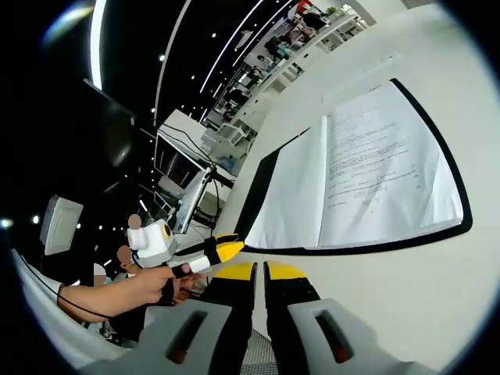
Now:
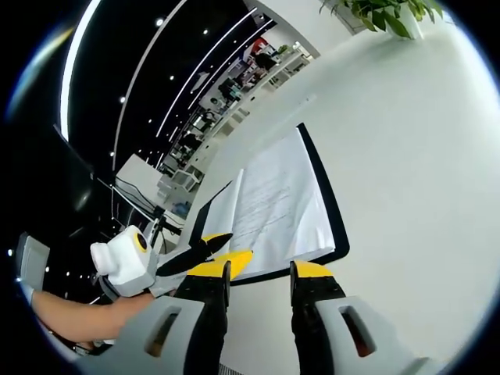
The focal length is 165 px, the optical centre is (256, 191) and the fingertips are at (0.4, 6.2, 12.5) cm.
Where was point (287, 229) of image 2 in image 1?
[417, 190]
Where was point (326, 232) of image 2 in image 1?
[458, 201]
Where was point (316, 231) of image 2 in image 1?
[451, 198]
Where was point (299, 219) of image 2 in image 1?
[432, 181]
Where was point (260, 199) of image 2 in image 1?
[366, 150]
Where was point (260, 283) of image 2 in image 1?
[377, 255]
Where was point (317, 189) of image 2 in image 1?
[441, 152]
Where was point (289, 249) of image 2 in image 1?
[424, 215]
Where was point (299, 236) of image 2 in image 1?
[435, 200]
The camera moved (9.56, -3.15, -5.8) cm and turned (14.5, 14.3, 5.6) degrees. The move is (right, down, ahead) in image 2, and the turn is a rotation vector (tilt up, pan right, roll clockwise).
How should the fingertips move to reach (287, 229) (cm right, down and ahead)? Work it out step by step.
Match in image 1: (417, 190)
Lens distortion: too large to triangulate
Estimated depth: about 20.2 cm
Right of the camera: about 3.9 cm
Down from the camera: about 4.8 cm
From the fingertips = (right, down, depth) - fingertips = (3.9, 4.8, 20.2) - (0.4, 6.2, 12.5) = (3.5, -1.4, 7.7) cm
Would closing now pinch that exact spot? no
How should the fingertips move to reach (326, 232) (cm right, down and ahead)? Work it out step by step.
Match in image 1: (458, 201)
Lens distortion: too large to triangulate
Estimated depth: about 15.8 cm
Right of the camera: about 7.2 cm
Down from the camera: about 4.3 cm
From the fingertips = (right, down, depth) - fingertips = (7.2, 4.3, 15.8) - (0.4, 6.2, 12.5) = (6.8, -1.9, 3.3) cm
Would closing now pinch that exact spot? no
